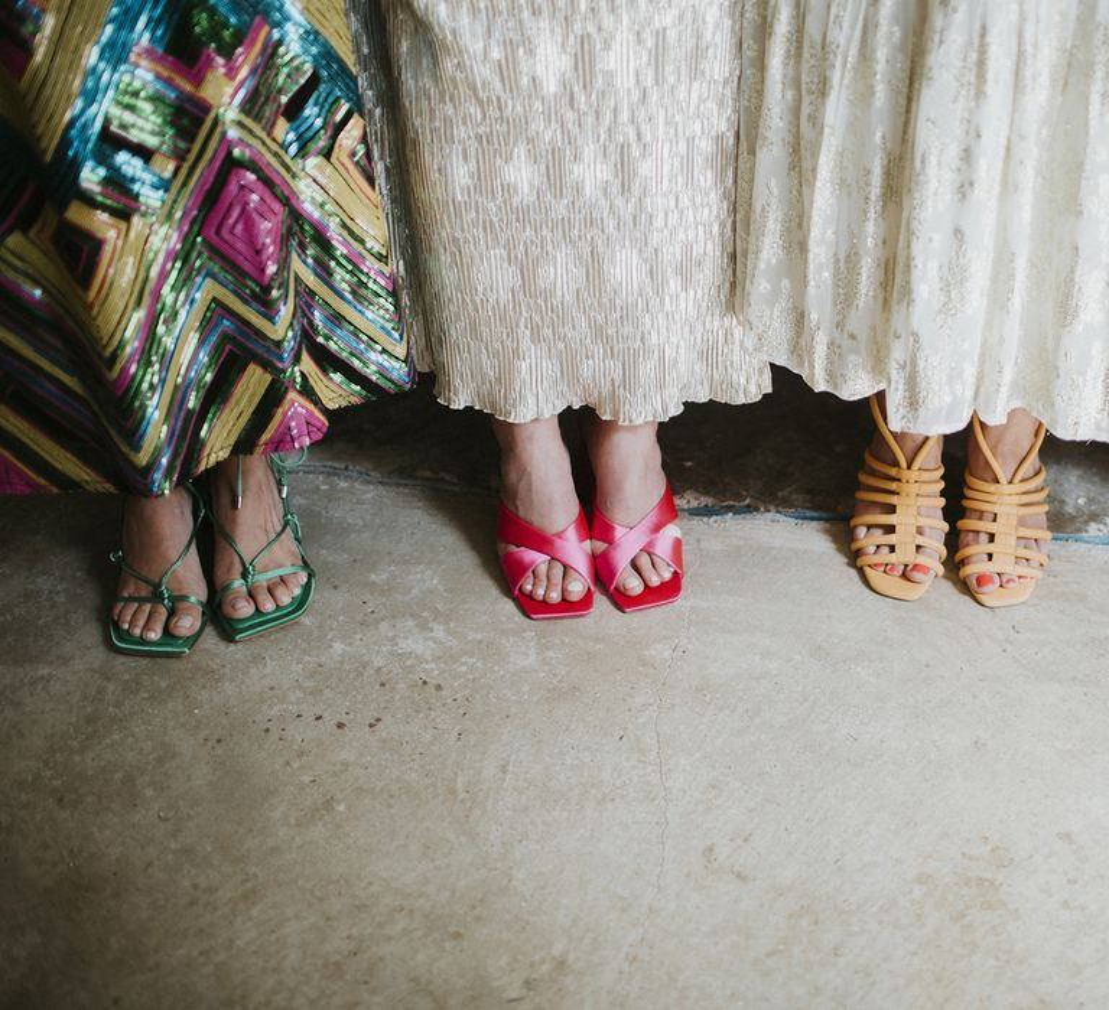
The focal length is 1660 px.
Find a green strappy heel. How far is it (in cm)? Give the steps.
Position in the image: (251, 564)
Endpoints: (253, 637), (279, 458)
Size in pixels = √((279 - 253)² + (637 - 458)²) = 181 px
Real size ≈ 16.9 cm
Distance = focal length × real size / size in pixels = 1660 × 16.9 / 181 = 155.0 cm
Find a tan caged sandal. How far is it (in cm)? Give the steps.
Position in the image: (903, 517)
Endpoints: (877, 397), (901, 599)
Size in pixels = √((901 - 877)² + (599 - 397)²) = 203 px
Real size ≈ 19.2 cm
Distance = focal length × real size / size in pixels = 1660 × 19.2 / 203 = 157.0 cm
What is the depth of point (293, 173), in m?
1.369
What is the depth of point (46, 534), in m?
1.682
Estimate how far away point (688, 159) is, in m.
1.403
